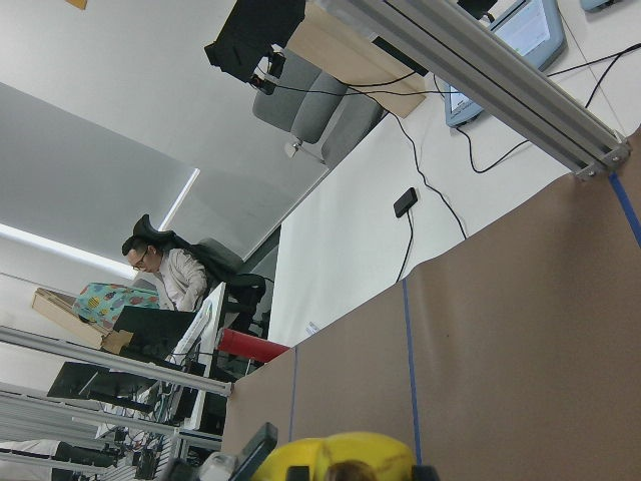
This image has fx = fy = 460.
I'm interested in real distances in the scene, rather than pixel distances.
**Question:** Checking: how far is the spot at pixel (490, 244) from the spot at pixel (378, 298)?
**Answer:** Around 28.0 centimetres

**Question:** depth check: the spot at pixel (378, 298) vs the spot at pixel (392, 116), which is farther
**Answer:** The spot at pixel (392, 116)

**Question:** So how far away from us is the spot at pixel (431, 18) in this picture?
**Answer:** Around 45.3 centimetres

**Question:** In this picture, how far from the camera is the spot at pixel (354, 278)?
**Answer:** Around 124.5 centimetres

